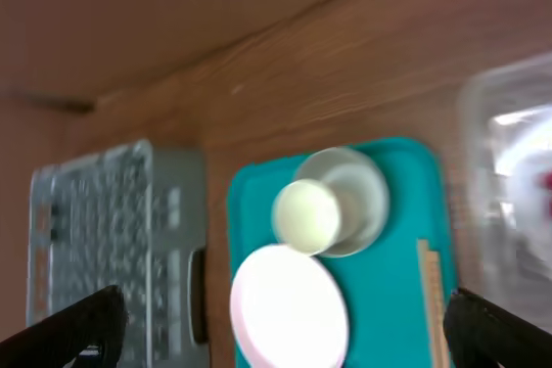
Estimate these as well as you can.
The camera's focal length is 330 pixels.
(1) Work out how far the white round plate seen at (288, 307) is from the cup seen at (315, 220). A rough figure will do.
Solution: 17 centimeters
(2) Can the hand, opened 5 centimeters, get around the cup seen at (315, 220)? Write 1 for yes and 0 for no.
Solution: 0
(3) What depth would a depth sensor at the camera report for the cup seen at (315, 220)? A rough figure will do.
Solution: 34 centimeters
